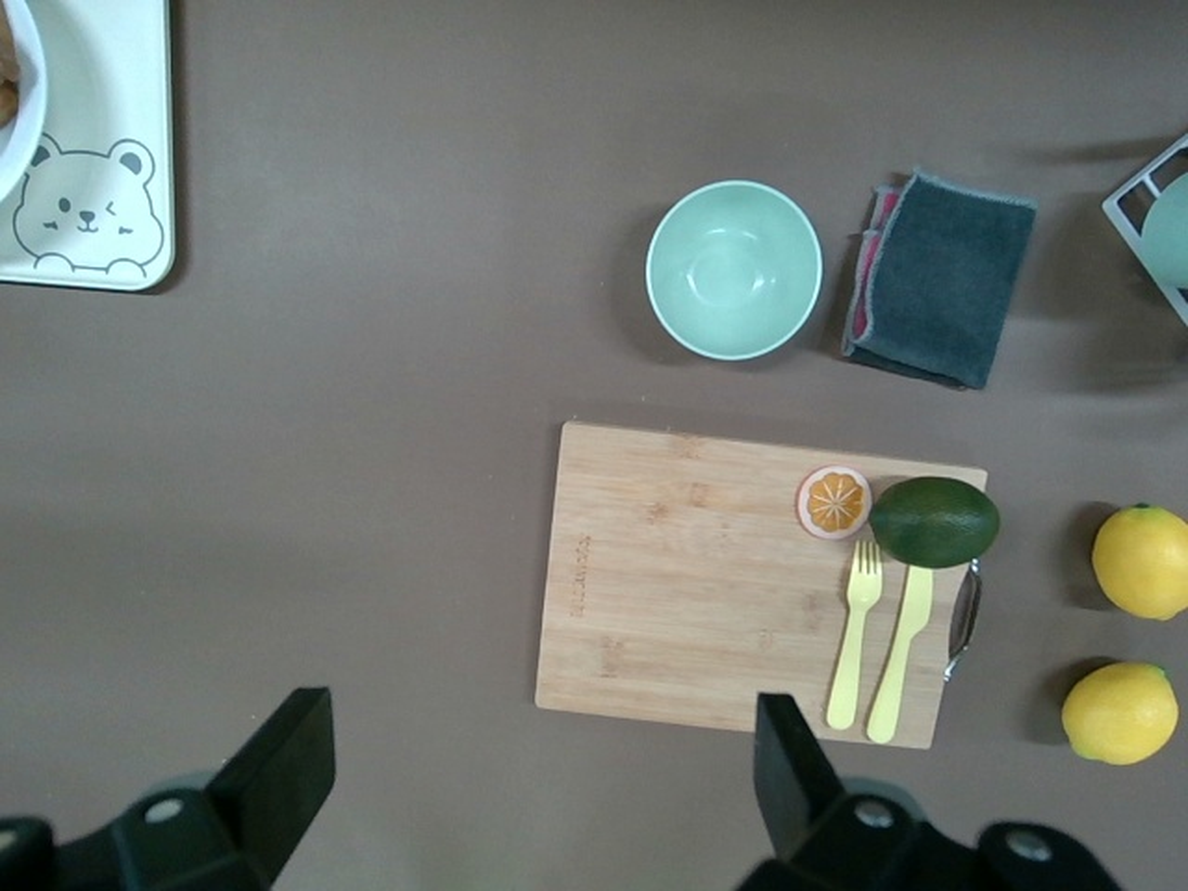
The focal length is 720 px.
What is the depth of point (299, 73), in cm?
52.8
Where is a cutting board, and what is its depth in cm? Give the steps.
Location: (695, 602)
Edge pixels: (742, 729), (774, 445)
Apparent size = sqrt((774 - 742)^2 + (729 - 445)^2) = 286 px
True size ≈ 23.7 cm
Distance = focal length * true size / apparent size = 720 * 23.7 / 286 = 59.7 cm
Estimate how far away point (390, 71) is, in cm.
52.6
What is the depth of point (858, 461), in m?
0.548
